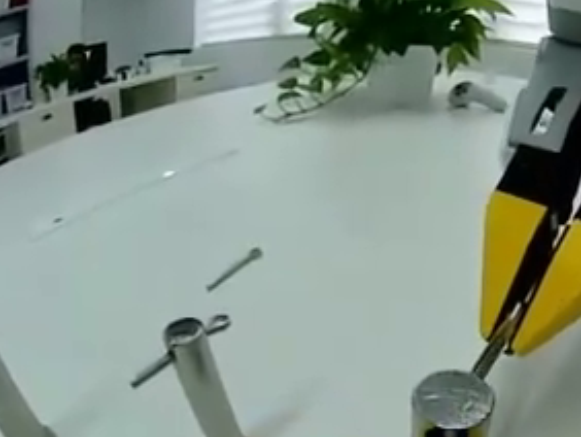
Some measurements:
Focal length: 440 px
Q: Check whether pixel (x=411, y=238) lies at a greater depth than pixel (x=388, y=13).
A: No
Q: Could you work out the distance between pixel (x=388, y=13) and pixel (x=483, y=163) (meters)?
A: I get 0.417 m.
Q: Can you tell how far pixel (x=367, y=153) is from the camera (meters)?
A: The depth is 0.521 m.
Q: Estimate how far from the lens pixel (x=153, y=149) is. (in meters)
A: Roughly 0.657 m from the viewpoint.
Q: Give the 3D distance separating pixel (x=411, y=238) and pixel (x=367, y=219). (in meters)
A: It's about 0.046 m.
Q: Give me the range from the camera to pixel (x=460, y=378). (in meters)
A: Roughly 0.097 m.
